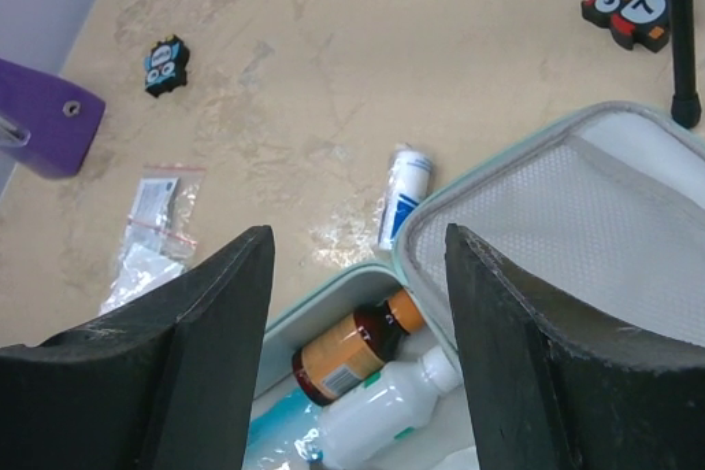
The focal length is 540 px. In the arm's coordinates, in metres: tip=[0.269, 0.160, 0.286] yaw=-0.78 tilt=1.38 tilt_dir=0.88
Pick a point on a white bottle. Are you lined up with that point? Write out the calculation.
White bottle: pixel (392, 404)
Where the gripper would land if lowered vertically: (531, 363)
Offset right in the image ≈ -0.084 m
Offset up in the image ≈ -0.026 m
Image right, in the arm's axes = (cos(yaw), sin(yaw)) = (cos(-0.78), sin(-0.78)) = (0.711, -0.703)
Image up, in the arm's axes = (-sin(yaw), cos(yaw)) = (0.703, 0.711)
Move = offset right × image right + offset up × image up = -0.084 × (0.711, -0.703) + (-0.026) × (0.703, 0.711) = (-0.078, 0.041) m
Goal = tip + move = (0.269, 0.160) + (-0.078, 0.041) = (0.191, 0.201) m
Distance to move = √((-0.078)² + 0.041²) = 0.088 m
Lined up (within 0.02 m)? 0.088 ≥ 0.02, so no
